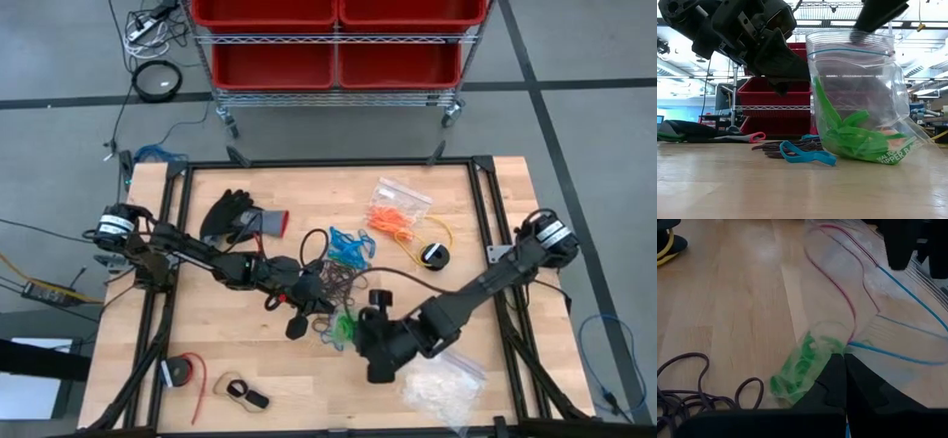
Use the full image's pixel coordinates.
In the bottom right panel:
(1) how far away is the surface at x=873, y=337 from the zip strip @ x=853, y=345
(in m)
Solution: They're about 0.032 metres apart.
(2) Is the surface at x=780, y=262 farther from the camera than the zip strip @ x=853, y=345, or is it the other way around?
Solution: The surface at x=780, y=262, by depth.
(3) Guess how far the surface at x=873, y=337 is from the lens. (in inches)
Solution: The camera is 10.3 inches from the surface at x=873, y=337.
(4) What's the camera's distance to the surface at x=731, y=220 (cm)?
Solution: It's about 41.2 centimetres away.
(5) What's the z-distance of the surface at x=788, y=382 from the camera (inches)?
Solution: That's 8.1 inches.
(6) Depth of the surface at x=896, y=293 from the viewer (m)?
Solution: The depth is 0.330 metres.
